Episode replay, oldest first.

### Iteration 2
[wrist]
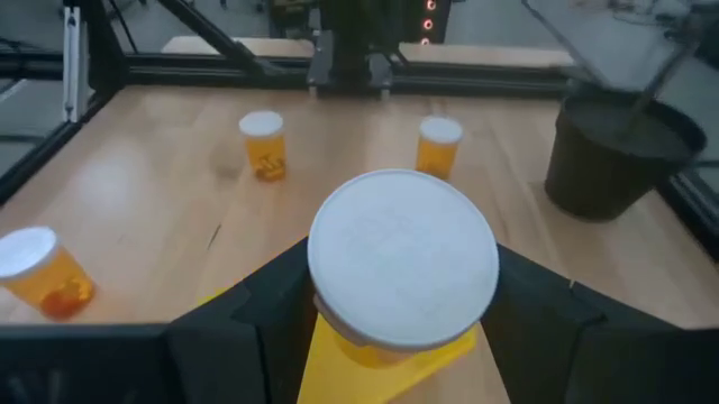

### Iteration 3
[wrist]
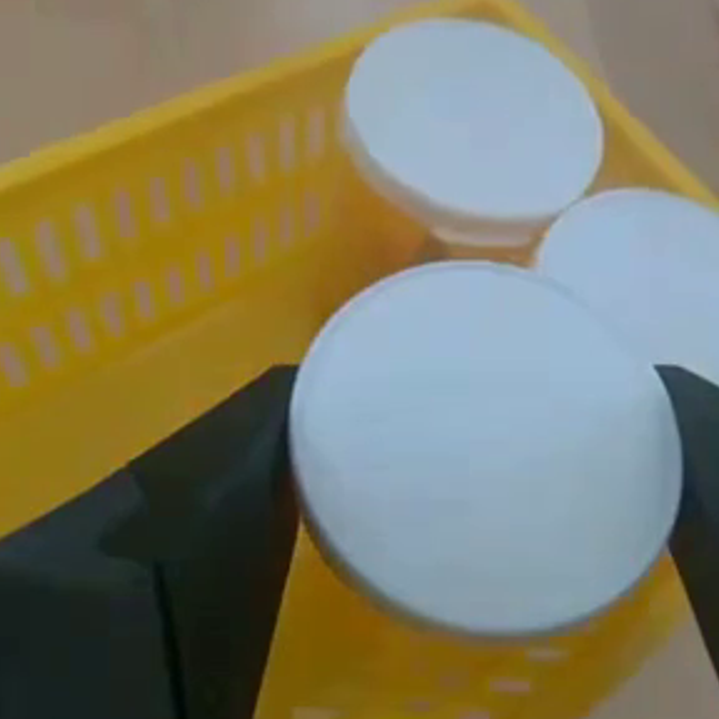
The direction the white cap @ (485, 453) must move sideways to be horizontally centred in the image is left.
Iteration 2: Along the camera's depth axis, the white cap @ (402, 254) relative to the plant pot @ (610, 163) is closer.
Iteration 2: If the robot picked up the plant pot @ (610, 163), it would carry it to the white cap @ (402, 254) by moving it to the left in the frame.
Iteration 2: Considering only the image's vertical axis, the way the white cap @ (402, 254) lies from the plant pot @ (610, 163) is down.
